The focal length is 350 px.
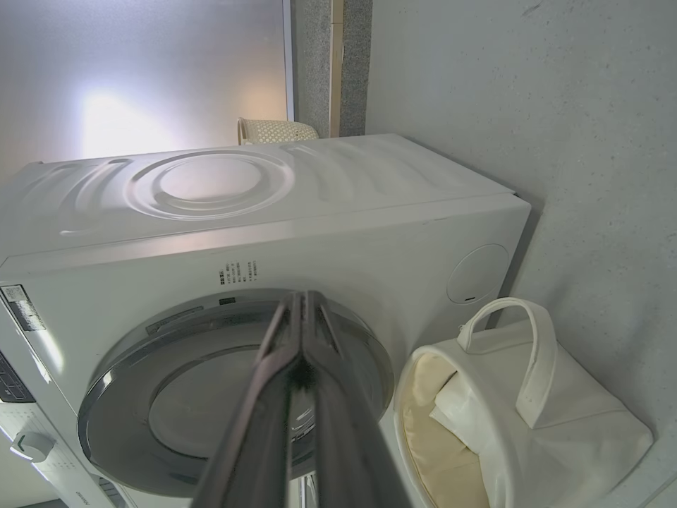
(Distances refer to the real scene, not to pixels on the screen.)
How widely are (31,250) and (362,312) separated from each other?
44.4 cm

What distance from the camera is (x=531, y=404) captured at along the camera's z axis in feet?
1.248

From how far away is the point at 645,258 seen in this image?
0.437 meters

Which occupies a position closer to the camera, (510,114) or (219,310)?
(219,310)

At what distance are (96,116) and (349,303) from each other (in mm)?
1116

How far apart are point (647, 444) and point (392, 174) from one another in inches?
20.10

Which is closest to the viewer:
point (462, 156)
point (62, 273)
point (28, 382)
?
point (62, 273)

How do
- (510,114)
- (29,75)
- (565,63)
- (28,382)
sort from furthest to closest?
(29,75)
(510,114)
(565,63)
(28,382)

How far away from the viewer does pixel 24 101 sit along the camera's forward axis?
964mm

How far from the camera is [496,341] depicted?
0.526m

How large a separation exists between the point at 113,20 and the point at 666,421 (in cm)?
150.4

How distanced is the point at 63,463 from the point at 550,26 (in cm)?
102.8

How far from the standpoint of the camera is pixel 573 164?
1.682ft

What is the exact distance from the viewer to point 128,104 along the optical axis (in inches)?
42.86

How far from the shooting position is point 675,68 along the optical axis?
381 millimetres

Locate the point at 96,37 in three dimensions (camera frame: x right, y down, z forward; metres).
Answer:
(-0.741, -0.665, 0.972)

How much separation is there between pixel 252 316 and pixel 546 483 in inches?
15.22

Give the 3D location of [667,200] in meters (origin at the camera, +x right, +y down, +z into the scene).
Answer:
(0.363, -0.059, 0.407)

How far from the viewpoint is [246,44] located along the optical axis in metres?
1.148

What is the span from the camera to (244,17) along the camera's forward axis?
1.108 metres

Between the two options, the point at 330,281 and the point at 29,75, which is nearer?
the point at 330,281

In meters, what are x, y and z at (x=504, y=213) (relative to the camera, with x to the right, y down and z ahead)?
(0.239, -0.059, 0.531)

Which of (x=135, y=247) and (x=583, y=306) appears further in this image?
(x=583, y=306)
